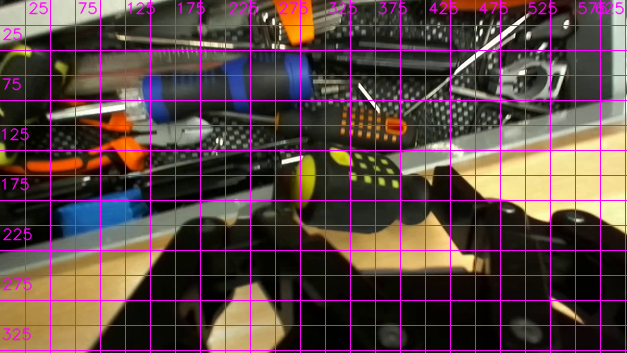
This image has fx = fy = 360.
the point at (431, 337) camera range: 7.5cm
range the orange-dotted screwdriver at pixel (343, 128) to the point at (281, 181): 12.6cm
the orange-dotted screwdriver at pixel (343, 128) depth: 26.5cm
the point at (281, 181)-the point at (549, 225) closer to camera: the point at (549, 225)
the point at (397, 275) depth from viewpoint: 9.5cm
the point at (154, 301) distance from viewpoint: 8.3cm
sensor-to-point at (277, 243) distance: 9.9cm
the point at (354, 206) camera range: 14.6cm
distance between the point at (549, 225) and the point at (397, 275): 6.3cm
